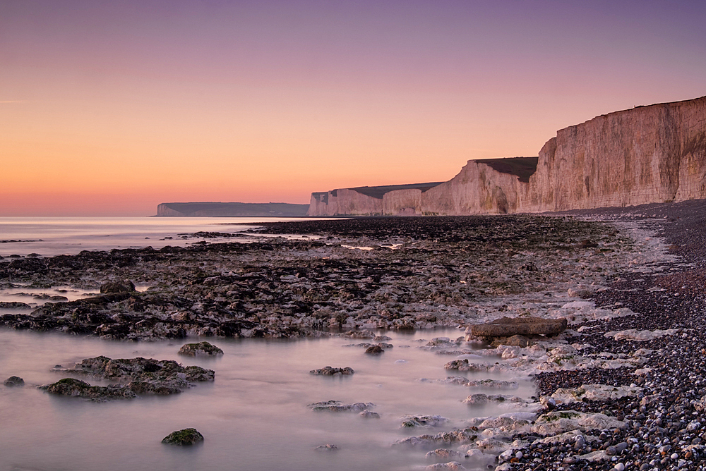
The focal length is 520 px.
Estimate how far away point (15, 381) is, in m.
6.23
